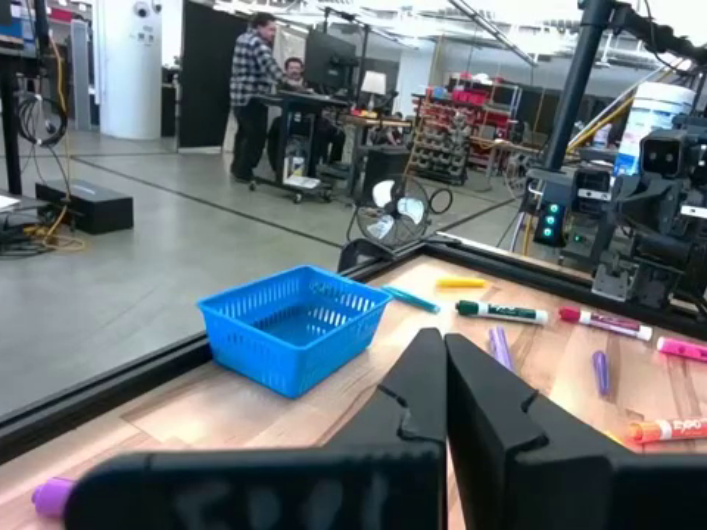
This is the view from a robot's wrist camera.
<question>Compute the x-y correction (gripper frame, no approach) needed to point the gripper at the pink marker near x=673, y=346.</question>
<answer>right by 10.0 inches / down by 6.9 inches</answer>
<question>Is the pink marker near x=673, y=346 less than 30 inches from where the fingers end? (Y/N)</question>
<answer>Y</answer>
